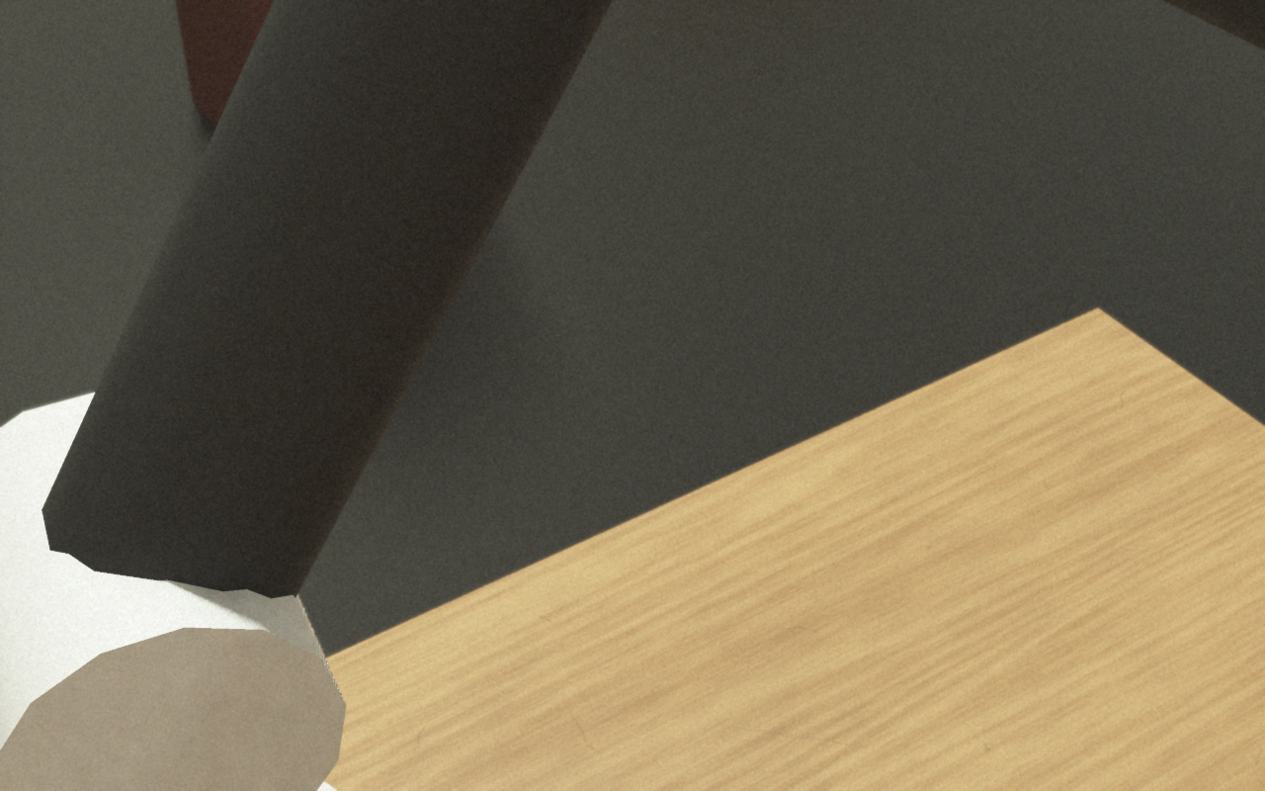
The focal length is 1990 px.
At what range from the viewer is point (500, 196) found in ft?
1.075

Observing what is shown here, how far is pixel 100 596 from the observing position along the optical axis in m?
0.339

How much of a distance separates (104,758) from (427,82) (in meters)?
0.131

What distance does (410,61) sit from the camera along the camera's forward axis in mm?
302

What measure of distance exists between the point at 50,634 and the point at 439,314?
0.085 meters

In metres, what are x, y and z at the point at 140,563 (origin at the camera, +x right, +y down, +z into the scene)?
(-0.084, 0.029, 0.341)

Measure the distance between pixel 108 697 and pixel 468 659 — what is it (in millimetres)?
197

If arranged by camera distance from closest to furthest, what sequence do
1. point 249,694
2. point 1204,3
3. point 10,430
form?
point 1204,3, point 249,694, point 10,430

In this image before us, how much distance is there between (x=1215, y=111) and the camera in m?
2.410

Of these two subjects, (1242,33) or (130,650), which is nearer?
(1242,33)

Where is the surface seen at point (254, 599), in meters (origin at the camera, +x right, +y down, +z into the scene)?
(-0.066, 0.036, 0.347)

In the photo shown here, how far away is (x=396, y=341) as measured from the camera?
0.331 metres

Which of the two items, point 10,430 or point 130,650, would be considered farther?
point 10,430

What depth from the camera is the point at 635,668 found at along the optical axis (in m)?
0.522

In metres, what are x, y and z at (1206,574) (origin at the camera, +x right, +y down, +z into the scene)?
(0.158, 0.049, 0.547)

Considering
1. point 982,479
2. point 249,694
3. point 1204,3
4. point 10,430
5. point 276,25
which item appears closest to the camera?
point 1204,3

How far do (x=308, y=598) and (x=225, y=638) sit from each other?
1.467 meters

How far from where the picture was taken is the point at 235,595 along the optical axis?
345 mm

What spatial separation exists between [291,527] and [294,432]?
0.021 m

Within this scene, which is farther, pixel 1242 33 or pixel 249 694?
pixel 249 694

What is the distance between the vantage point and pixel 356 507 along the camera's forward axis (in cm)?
187.5

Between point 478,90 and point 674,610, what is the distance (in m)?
0.257

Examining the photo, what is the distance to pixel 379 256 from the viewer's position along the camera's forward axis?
318mm
